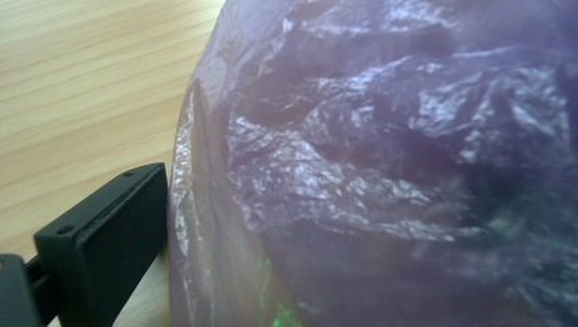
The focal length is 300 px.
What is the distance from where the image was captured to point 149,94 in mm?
119

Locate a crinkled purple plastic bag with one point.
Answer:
[381,164]

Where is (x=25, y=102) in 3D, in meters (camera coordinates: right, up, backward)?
(-0.105, 0.024, -0.117)

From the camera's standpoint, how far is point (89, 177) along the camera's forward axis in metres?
0.104

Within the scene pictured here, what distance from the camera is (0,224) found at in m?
0.098

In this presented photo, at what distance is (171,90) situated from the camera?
119 millimetres

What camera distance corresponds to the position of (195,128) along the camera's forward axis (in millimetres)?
93

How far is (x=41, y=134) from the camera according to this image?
0.111 meters

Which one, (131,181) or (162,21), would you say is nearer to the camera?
(131,181)

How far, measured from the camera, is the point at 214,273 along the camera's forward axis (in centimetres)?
7.7

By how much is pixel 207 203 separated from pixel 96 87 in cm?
7.9

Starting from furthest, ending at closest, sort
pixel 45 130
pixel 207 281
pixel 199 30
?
pixel 199 30 > pixel 45 130 > pixel 207 281

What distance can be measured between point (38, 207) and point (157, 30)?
0.086 m

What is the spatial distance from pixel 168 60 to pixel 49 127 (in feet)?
0.171

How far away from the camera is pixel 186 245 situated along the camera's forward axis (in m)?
0.081

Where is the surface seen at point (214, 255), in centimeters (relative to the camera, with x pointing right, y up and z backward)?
(-2.0, -2.5, -7.9)

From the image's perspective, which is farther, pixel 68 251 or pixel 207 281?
pixel 207 281

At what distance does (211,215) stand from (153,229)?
1.5 cm
